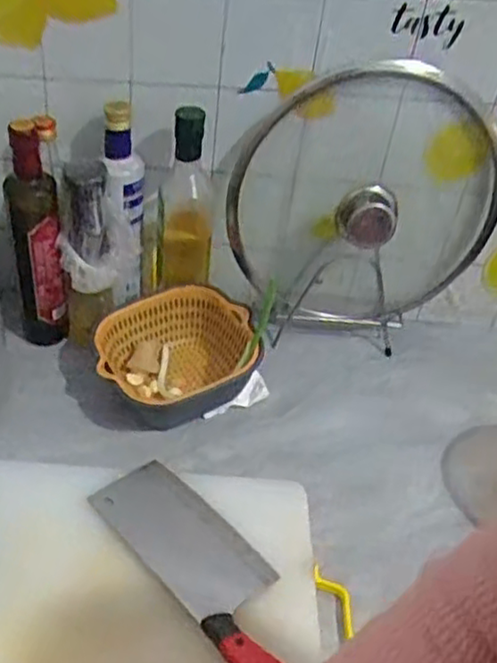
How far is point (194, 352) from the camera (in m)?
0.80
